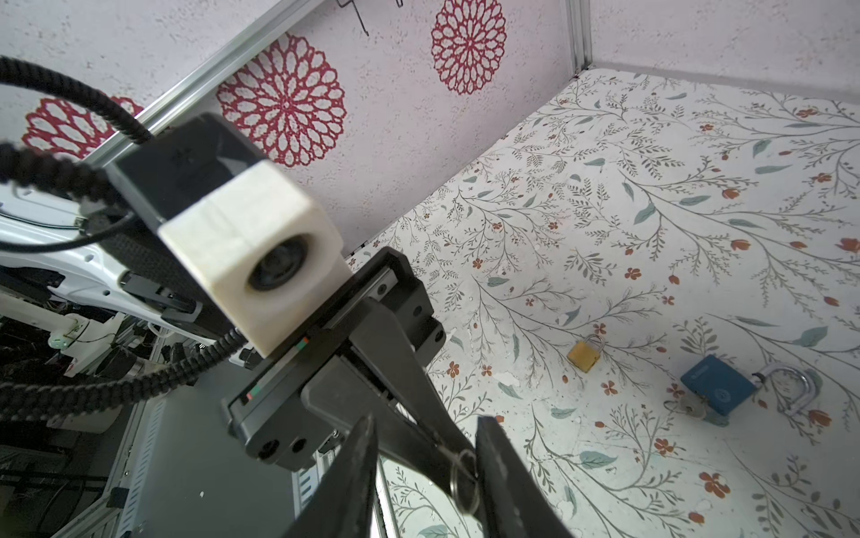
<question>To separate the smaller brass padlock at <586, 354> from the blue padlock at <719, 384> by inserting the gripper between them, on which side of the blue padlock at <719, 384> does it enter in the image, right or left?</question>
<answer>Left.</answer>
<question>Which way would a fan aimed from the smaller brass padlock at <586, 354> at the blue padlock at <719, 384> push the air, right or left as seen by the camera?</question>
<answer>Right.</answer>
